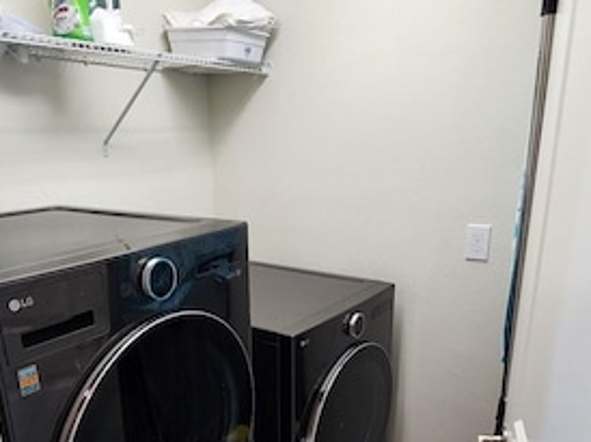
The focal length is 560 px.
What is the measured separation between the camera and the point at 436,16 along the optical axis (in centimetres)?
203

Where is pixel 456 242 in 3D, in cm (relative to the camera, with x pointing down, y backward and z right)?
(10, -206, 57)

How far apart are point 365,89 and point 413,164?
0.32m

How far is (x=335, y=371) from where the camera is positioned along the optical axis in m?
1.72

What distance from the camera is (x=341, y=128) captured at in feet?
7.28

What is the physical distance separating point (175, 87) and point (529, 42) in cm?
125

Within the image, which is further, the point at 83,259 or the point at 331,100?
the point at 331,100

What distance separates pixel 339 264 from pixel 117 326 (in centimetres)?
142

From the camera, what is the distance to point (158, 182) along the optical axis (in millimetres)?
2248

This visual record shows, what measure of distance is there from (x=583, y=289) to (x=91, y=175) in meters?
1.69

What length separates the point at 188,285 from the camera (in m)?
1.10

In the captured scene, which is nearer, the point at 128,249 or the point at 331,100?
the point at 128,249

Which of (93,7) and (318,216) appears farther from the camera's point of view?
(318,216)

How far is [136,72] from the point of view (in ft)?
6.96

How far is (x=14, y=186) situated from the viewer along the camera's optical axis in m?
1.74

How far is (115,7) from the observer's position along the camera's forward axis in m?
1.76

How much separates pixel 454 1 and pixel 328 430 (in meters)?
1.43

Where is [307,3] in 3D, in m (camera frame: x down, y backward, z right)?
(-0.75, -2.23, 0.03)

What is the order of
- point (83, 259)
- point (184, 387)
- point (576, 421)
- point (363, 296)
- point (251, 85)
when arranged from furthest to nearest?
point (251, 85) → point (363, 296) → point (184, 387) → point (83, 259) → point (576, 421)

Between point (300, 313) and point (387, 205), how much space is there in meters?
0.63

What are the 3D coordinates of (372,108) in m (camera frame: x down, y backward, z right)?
(-0.38, -2.16, 0.27)

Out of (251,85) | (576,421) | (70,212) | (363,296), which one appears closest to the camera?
(576,421)

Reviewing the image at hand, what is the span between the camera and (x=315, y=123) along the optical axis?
89.1 inches
